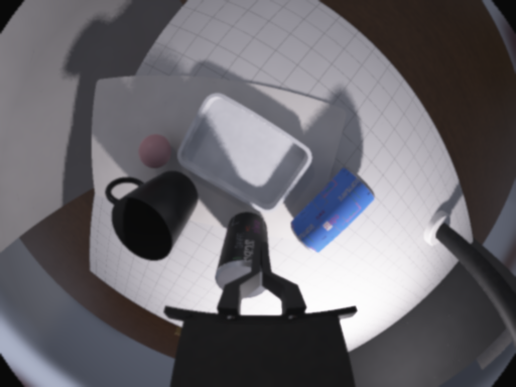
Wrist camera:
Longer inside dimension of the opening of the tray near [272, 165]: 153 mm
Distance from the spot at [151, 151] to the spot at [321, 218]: 240 mm
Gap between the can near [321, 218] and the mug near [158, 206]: 144 mm
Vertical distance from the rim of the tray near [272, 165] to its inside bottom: 20 mm
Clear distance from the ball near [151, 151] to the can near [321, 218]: 200 mm
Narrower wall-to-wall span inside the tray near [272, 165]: 101 mm
